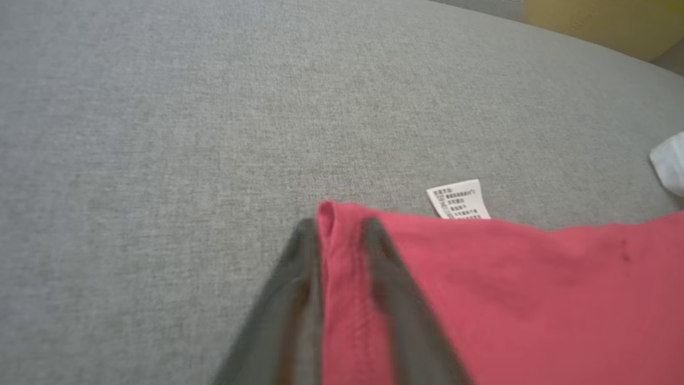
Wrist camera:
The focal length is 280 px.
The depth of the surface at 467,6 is 43.0 centimetres.
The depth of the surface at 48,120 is 9.8 centimetres.
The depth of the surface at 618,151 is 18.1 centimetres.
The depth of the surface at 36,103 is 10.1 centimetres.
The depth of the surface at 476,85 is 17.7 centimetres.
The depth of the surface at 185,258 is 8.6 centimetres.
